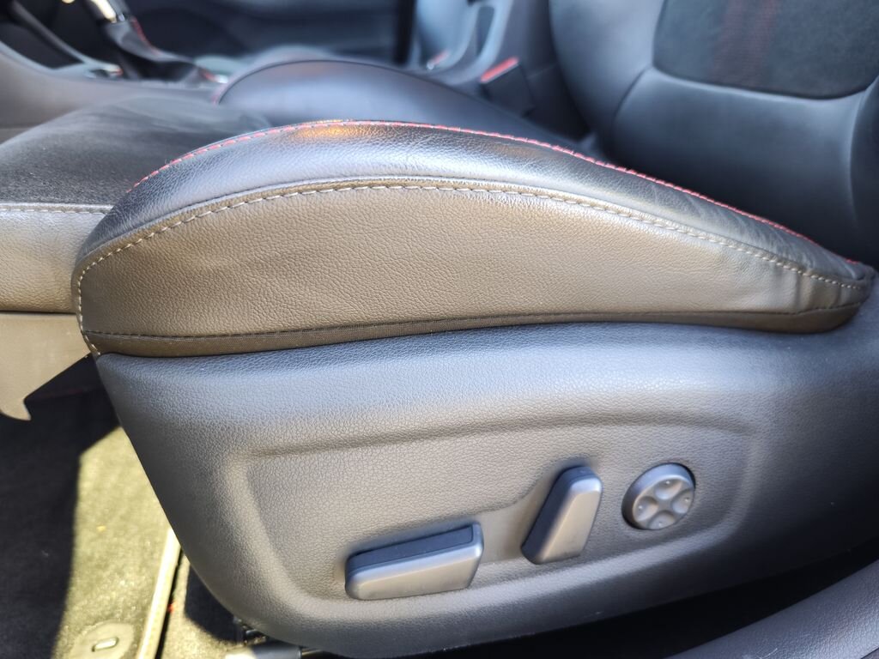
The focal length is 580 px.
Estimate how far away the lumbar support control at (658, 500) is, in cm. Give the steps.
Opposite edges: (623, 498), (694, 498)
Actual size ≈ 4.3 cm
Apparent size = 694 - 623 = 71 px
Depth = focal length · actual size / apparent size = 580 · 4.3 / 71 = 35.1 cm
